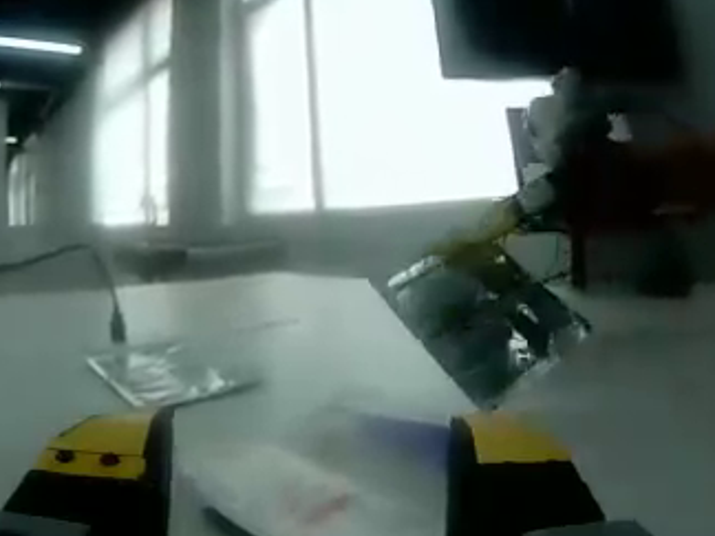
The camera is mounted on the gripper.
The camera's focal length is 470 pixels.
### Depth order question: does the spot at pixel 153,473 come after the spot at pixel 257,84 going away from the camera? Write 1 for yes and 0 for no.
0

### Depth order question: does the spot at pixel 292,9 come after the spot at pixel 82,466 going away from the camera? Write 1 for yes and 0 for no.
1

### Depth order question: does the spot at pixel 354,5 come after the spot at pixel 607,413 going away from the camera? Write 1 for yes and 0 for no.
1

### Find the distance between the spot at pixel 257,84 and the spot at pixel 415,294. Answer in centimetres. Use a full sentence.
In the real scene, the spot at pixel 257,84 and the spot at pixel 415,294 are separated by 209.8 centimeters, point to point.

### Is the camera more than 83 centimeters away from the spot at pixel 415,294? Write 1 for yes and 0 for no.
0

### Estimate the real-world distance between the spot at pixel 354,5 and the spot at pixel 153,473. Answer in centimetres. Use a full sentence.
The real-world distance between the spot at pixel 354,5 and the spot at pixel 153,473 is approximately 200.2 centimeters.

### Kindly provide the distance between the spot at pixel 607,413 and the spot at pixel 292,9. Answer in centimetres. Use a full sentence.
A string stretched from the spot at pixel 607,413 to the spot at pixel 292,9 would measure 217.5 centimeters.

